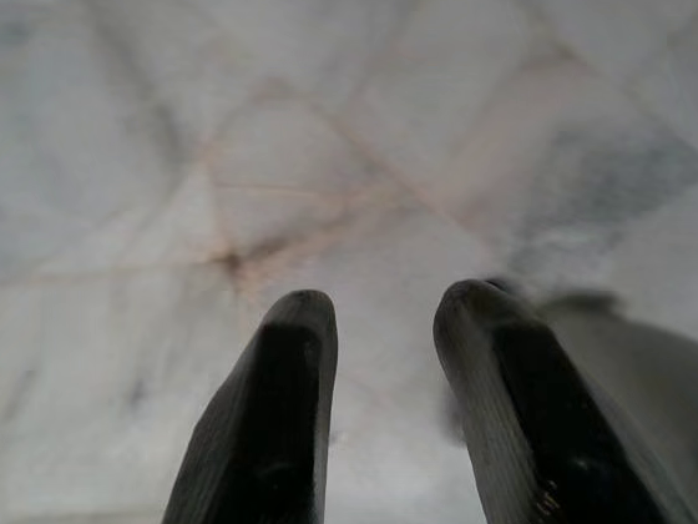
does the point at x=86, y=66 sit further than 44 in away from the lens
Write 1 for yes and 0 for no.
0

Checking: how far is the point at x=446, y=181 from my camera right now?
0.648 m

